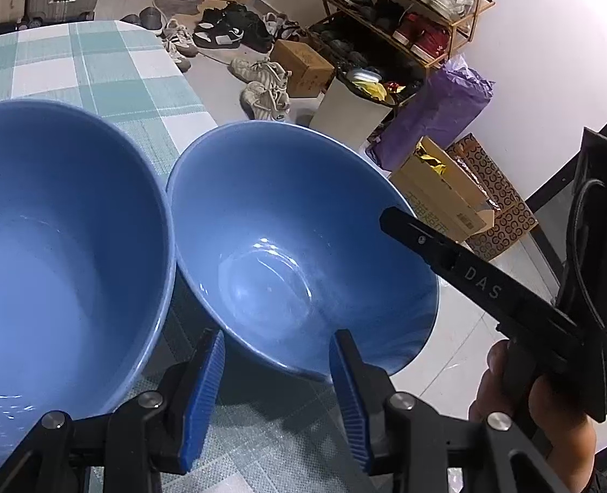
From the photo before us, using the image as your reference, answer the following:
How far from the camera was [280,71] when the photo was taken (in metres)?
1.361

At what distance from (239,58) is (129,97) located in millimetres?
1327

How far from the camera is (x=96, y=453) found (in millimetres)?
59

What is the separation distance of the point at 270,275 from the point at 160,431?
0.180 meters

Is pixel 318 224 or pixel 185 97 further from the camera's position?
pixel 185 97

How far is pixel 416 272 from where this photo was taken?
0.742 ft

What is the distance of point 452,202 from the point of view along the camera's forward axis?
3.607 feet

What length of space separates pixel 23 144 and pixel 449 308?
144.4 centimetres

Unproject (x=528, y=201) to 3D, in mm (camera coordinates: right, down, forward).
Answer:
(1319, -264, 1606)

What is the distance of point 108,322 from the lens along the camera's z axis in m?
0.169

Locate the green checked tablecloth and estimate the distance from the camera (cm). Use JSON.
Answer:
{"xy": [111, 68], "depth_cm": 33.2}

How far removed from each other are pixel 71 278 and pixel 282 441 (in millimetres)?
184

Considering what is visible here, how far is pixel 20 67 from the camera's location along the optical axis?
26.1cm

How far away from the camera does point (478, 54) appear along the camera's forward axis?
133.2cm

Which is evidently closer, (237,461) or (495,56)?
(237,461)

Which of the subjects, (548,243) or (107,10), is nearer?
(107,10)

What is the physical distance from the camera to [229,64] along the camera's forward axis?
138.5cm

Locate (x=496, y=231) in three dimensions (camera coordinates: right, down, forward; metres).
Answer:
(1.007, -0.077, 1.523)
